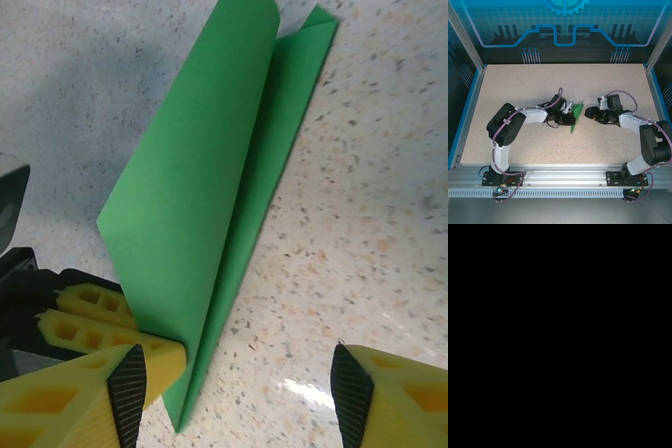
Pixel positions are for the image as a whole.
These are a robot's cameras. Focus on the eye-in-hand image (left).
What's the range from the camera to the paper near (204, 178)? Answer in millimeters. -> 133
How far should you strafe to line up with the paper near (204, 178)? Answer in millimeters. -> left 12
